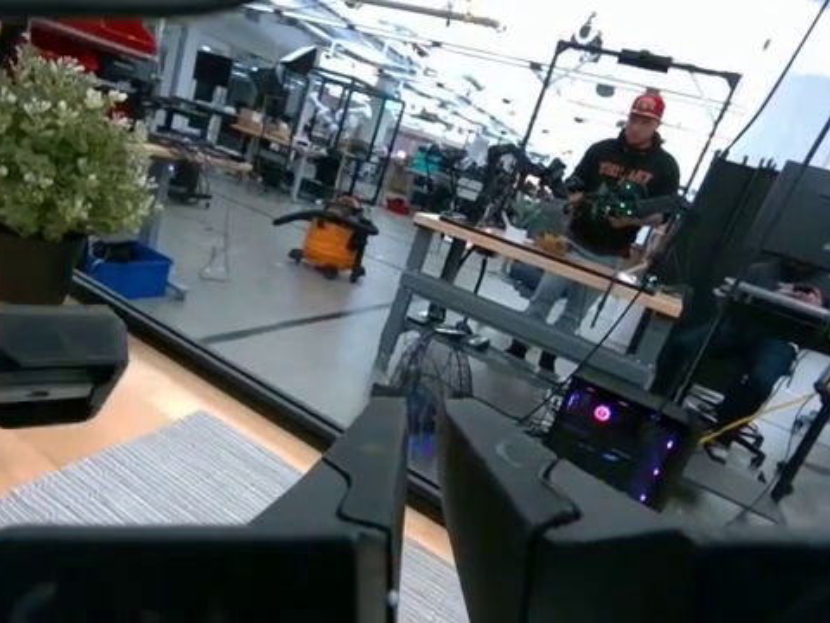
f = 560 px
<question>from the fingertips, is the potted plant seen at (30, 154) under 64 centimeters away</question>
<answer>yep</answer>
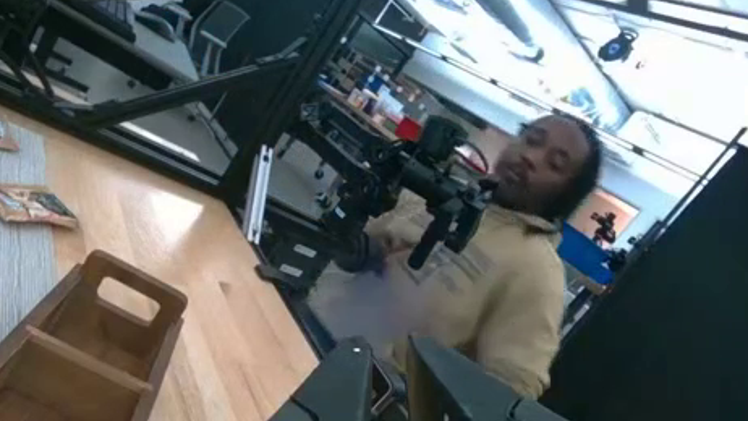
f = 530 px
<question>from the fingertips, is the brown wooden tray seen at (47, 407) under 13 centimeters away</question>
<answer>nope</answer>
